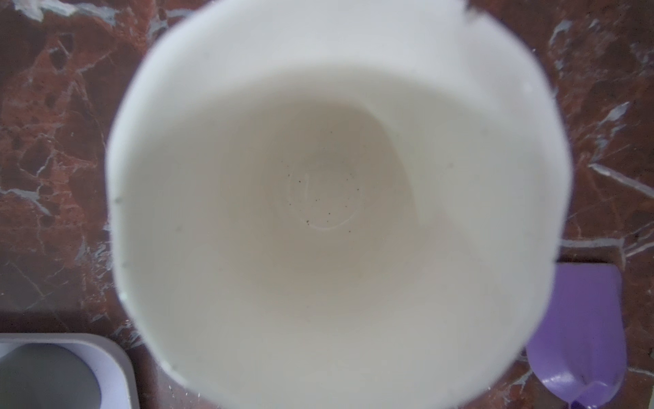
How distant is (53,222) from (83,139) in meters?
0.062

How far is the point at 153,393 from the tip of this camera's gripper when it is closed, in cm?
18.6

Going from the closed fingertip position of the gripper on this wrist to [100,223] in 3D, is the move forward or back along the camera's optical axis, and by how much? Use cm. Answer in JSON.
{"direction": "forward", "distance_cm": 7.0}

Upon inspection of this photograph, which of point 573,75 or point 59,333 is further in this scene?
point 59,333

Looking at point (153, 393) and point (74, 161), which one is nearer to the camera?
point (74, 161)

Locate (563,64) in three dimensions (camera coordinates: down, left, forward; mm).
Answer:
(-83, -154, 144)

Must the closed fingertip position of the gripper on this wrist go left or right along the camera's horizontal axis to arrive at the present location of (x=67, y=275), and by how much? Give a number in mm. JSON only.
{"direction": "left", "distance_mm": 186}

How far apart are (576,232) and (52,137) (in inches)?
14.39

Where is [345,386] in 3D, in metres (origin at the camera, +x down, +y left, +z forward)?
(0.046, -0.007, 0.063)

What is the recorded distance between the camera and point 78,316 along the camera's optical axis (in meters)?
0.176

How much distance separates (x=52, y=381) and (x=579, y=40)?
40.7 cm

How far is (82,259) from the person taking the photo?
16.9cm

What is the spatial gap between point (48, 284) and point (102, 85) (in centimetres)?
14.5

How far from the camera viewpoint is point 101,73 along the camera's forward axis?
0.148 meters

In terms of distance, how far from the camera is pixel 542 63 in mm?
144

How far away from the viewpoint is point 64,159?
0.157 meters

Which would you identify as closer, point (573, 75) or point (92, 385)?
point (573, 75)

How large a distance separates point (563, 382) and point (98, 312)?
33.5cm

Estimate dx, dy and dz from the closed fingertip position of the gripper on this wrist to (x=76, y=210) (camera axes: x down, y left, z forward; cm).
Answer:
(-4.8, 17.1, 6.9)

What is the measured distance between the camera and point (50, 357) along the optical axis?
16.9 centimetres

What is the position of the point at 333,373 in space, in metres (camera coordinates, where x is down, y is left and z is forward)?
(0.045, -0.004, 0.066)

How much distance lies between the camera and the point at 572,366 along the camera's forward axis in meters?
0.153

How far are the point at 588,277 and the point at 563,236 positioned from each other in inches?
1.16

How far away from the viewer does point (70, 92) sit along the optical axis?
0.150 m

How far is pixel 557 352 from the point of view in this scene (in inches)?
6.04
